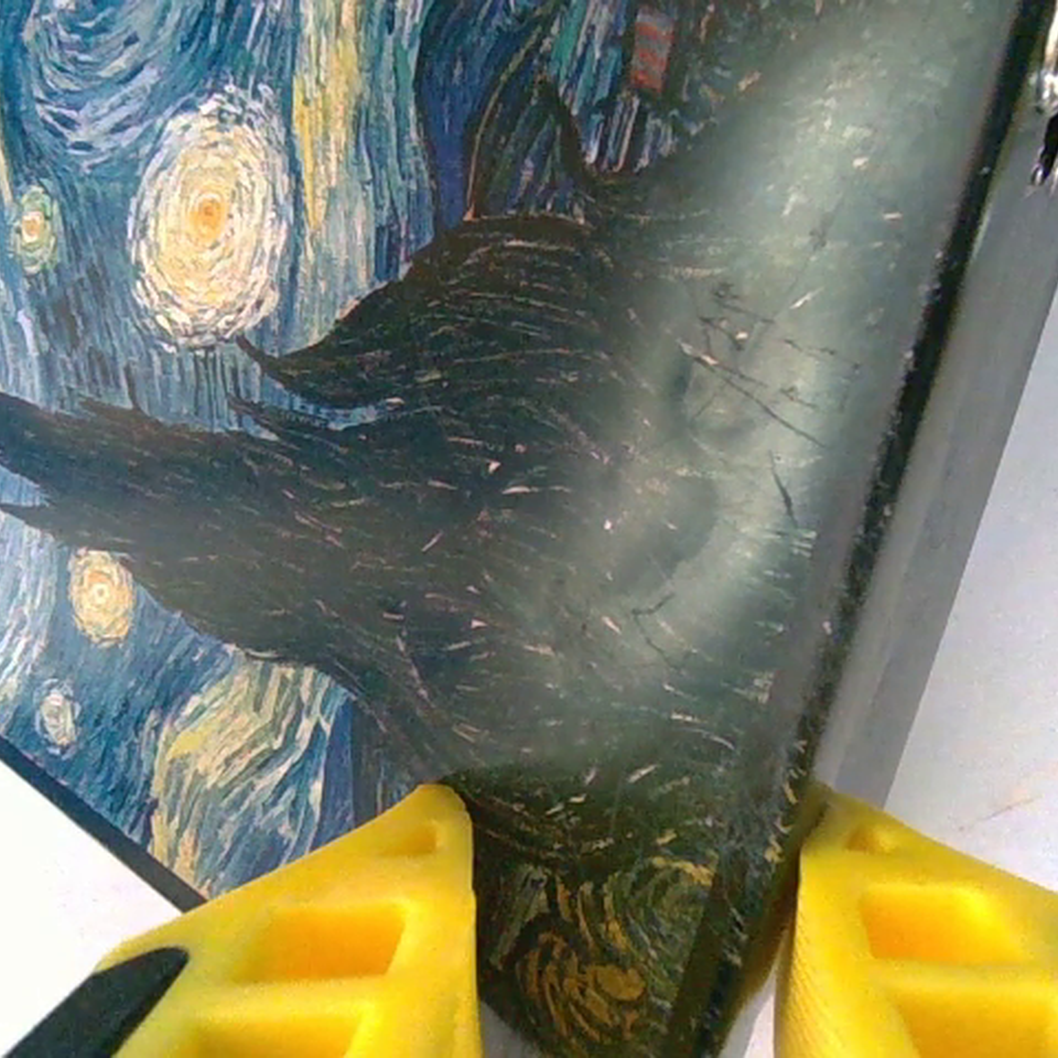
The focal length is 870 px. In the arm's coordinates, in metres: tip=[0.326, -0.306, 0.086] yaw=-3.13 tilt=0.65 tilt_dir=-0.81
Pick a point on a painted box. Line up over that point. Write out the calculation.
Painted box: at (490, 508)
Spot straight below the gripper: (637, 850)
Offset right in the picture: about -0.010 m
Offset up in the picture: about 0.037 m
Picture right, in the arm's axes = (cos(yaw), sin(yaw)) = (cos(-3.13), sin(-3.13)) = (-1.000, -0.012)
Picture up, in the arm's axes = (-sin(yaw), cos(yaw)) = (0.012, -1.000)
Move = offset right * picture right + offset up * picture up = -0.010 * (-1.000, -0.012) + 0.037 * (0.012, -1.000) = (0.010, -0.037) m
Goal = tip + move = (0.326, -0.306) + (0.010, -0.037) = (0.336, -0.343) m
Length of the move = sqrt(0.010^2 + (-0.037)^2) = 0.038 m
Lined up to begin with (within 0.02 m)? 0.038 >= 0.02, so no
